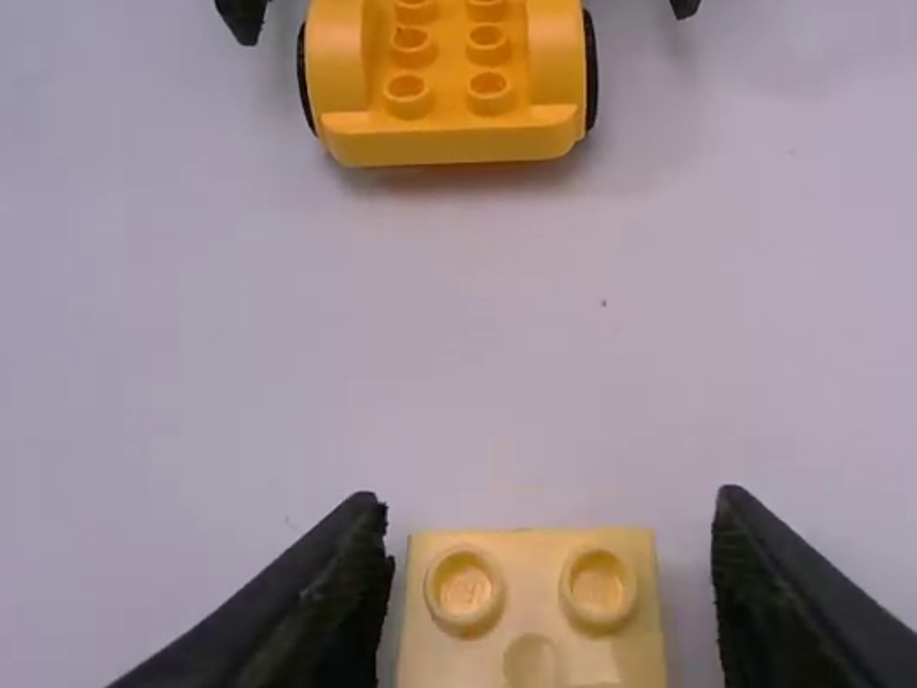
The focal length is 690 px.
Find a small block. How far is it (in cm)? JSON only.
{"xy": [530, 603], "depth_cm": 8.2}
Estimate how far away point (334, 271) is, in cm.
13.7
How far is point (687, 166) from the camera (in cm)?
15.6
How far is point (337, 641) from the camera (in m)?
0.077
